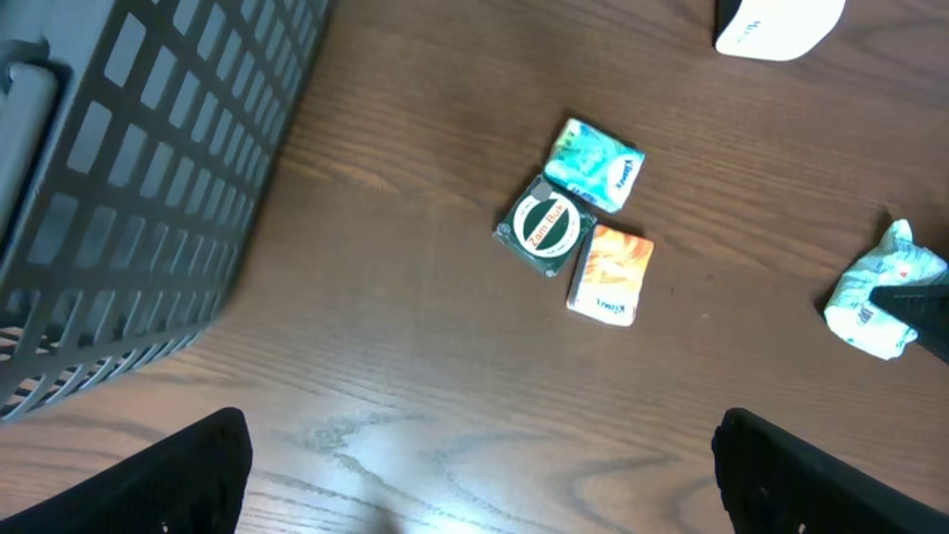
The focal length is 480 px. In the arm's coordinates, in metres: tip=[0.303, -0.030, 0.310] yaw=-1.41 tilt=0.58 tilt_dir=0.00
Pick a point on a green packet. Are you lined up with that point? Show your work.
Green packet: pixel (541, 230)
Spot straight below the gripper: (437, 348)
Offset right in the image ≈ 0.083 m
Offset up in the image ≈ 0.098 m
Image right, in the arm's axes = (cos(yaw), sin(yaw)) = (cos(-1.41), sin(-1.41)) = (0.160, -0.987)
Image up, in the arm's axes = (-sin(yaw), cos(yaw)) = (0.987, 0.160)
Move = offset right × image right + offset up × image up = 0.083 × (0.160, -0.987) + 0.098 × (0.987, 0.160) = (0.110, -0.066) m
New position = tip + move = (0.303, -0.030) + (0.110, -0.066) = (0.413, -0.096) m
Length of the move = √(0.110² + (-0.066)²) = 0.128 m
Lined up (within 0.02 m)? 0.128 ≥ 0.02, so no
